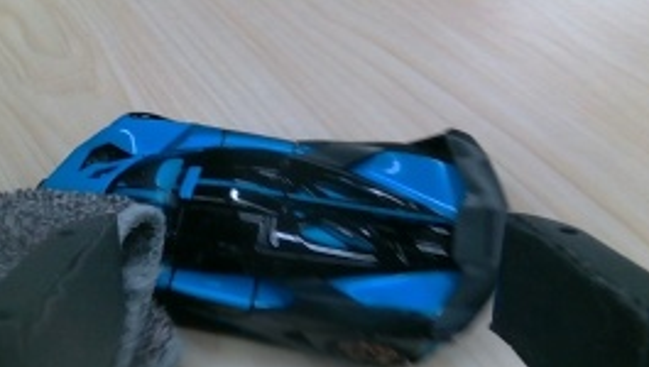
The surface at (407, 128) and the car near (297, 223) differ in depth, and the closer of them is the car near (297, 223).
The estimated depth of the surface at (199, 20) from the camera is 25.2 cm.
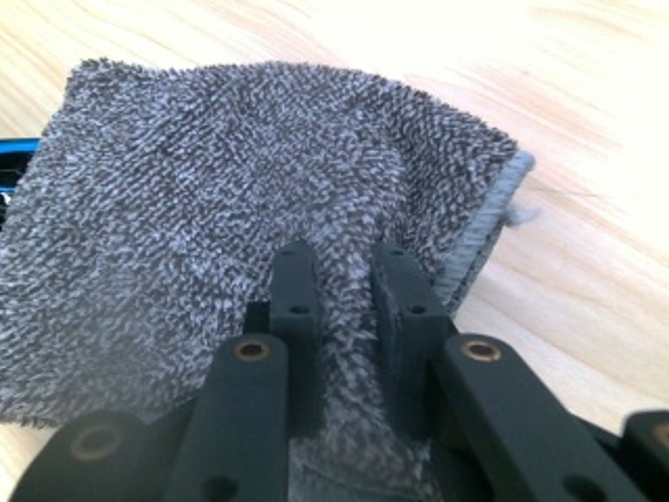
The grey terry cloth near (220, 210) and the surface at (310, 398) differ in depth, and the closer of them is the surface at (310, 398).
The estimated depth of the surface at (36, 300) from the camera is 9.7 cm.
